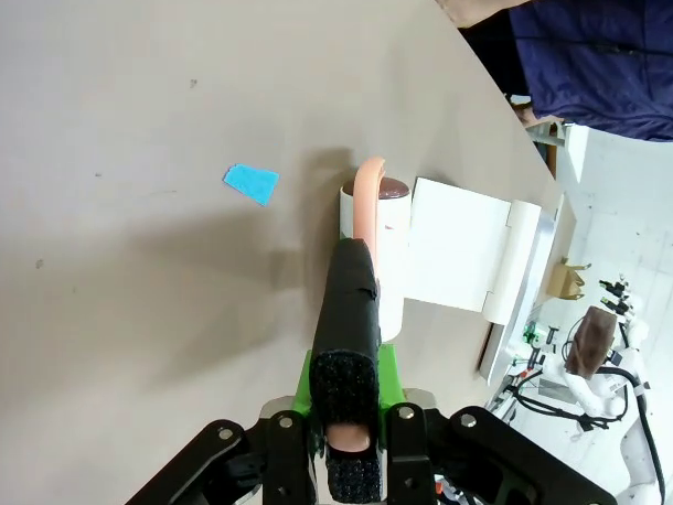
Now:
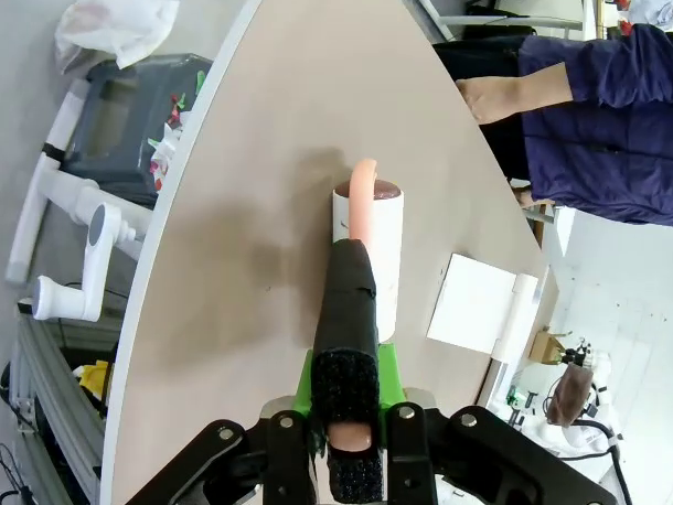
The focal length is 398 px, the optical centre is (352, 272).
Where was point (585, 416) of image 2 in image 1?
[608, 363]
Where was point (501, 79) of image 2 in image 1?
out of view
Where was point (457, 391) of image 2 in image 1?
[454, 350]
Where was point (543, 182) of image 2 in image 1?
[545, 93]
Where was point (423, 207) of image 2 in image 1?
[348, 115]
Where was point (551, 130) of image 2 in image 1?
[547, 29]
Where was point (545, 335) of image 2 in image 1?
[563, 268]
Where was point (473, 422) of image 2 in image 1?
on the gripper
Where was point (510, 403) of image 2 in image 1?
[529, 340]
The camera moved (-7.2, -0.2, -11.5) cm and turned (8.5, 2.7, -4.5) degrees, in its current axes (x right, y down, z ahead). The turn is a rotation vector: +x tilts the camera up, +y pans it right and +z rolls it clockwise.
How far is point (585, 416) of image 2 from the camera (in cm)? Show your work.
Same point in image 1: (608, 363)
Lens distortion: too large to triangulate
Estimated depth ≈ 103.0 cm
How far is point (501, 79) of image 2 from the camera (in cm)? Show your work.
Same point in image 1: out of view, so can't triangulate
Estimated depth ≈ 57.7 cm
